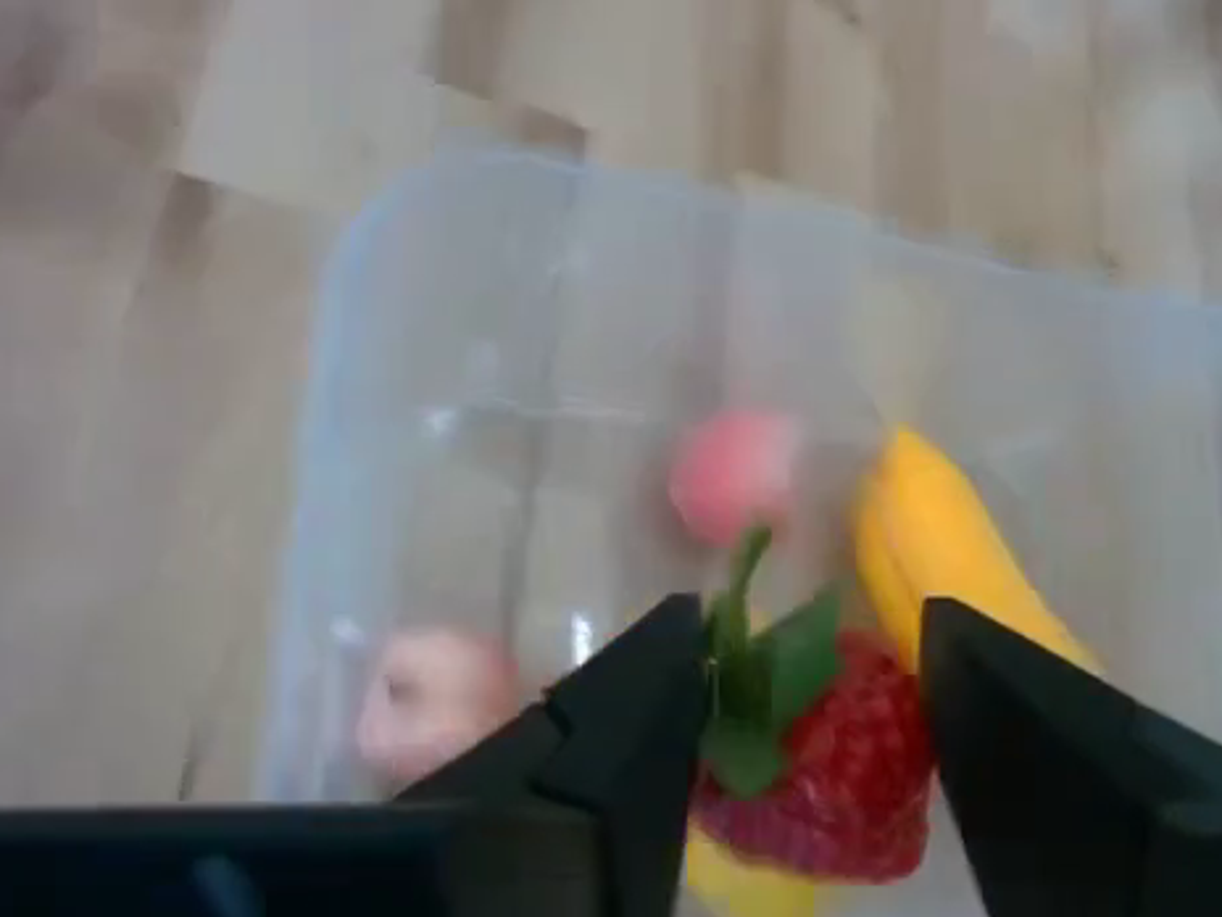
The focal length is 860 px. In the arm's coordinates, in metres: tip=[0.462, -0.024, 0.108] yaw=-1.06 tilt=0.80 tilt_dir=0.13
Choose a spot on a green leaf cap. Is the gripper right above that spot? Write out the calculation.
Green leaf cap: at (770, 670)
Spot straight below the gripper: (808, 634)
Gap right in the image ≈ -0.006 m
Gap up in the image ≈ -0.005 m
Image right, in the arm's axes = (cos(yaw), sin(yaw)) = (cos(-1.06), sin(-1.06)) = (0.489, -0.872)
Image up, in the arm's axes = (-sin(yaw), cos(yaw)) = (0.872, 0.489)
Move = gap right · image right + gap up · image up = -0.006 · (0.489, -0.872) + (-0.005) · (0.872, 0.489) = (-0.007, 0.003) m
Goal = tip + move = (0.462, -0.024) + (-0.007, 0.003) = (0.455, -0.021) m
Length of the move = √((-0.007)² + 0.003²) = 0.008 m
Lined up (within 0.02 m)? 0.008 < 0.02, so yes
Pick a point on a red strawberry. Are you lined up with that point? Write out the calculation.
Red strawberry: at (841, 773)
Spot straight below the gripper: (808, 634)
Gap right in the image ≈ 0.004 m
Gap up in the image ≈ -0.017 m
Image right, in the arm's axes = (cos(yaw), sin(yaw)) = (cos(-1.06), sin(-1.06)) = (0.489, -0.872)
Image up, in the arm's axes = (-sin(yaw), cos(yaw)) = (0.872, 0.489)
Move = gap right · image right + gap up · image up = 0.004 · (0.489, -0.872) + (-0.017) · (0.872, 0.489) = (-0.013, -0.012) m
Goal = tip + move = (0.462, -0.024) + (-0.013, -0.012) = (0.449, -0.036) m
Length of the move = √((-0.013)² + (-0.012)²) = 0.018 m
Lined up (within 0.02 m)? 0.018 < 0.02, so yes
